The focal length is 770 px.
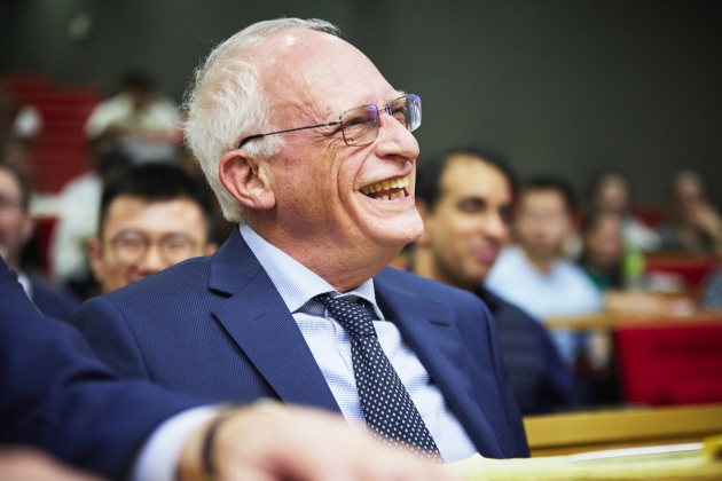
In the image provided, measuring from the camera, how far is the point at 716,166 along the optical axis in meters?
8.16

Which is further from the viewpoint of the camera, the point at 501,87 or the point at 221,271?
the point at 501,87

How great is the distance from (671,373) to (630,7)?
642 cm

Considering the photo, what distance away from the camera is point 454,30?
7.51 m

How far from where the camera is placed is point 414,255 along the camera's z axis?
2725 mm

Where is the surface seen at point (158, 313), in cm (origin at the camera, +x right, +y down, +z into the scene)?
(-32, 12, 124)

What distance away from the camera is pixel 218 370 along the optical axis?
1.19 meters

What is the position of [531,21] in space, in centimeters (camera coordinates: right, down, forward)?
(168, -217, 765)

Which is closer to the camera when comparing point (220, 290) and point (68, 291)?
point (220, 290)

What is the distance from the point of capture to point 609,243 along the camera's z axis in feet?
15.4

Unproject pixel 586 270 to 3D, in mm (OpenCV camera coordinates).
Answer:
(1344, 181, 4625)

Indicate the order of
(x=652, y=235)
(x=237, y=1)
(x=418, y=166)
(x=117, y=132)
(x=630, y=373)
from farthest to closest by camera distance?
1. (x=237, y=1)
2. (x=652, y=235)
3. (x=117, y=132)
4. (x=418, y=166)
5. (x=630, y=373)

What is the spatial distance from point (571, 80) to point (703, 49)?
154 cm

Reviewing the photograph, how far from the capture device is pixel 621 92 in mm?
7902

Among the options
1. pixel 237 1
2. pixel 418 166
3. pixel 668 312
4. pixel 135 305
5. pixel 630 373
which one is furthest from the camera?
pixel 237 1

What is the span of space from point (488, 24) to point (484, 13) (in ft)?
0.40

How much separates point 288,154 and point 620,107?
7.21 metres

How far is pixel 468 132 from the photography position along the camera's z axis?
7.58m

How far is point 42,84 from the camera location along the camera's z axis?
8.67 m

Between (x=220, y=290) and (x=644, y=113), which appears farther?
(x=644, y=113)

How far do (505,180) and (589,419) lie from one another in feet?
3.59

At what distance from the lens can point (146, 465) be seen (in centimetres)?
59

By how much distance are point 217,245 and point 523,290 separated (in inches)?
74.2
